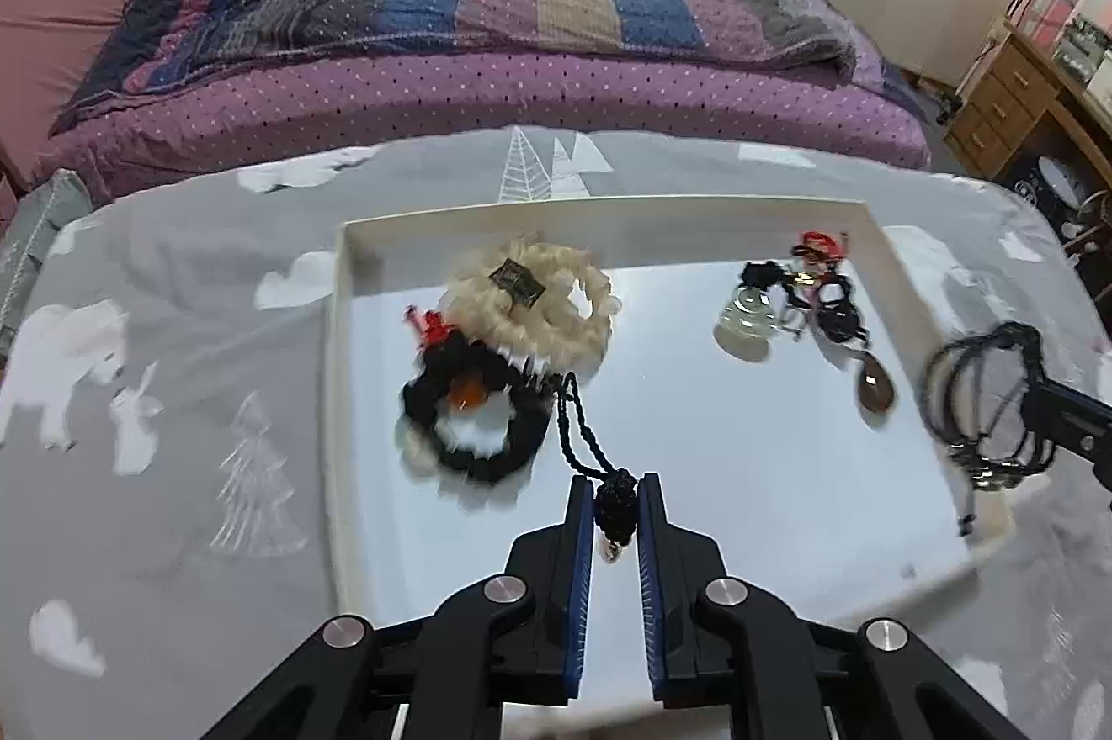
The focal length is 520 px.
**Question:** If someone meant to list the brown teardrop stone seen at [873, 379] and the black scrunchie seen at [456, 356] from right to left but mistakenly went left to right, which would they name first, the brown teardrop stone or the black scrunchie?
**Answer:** The black scrunchie

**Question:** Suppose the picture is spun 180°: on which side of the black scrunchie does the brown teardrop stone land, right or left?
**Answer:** Left

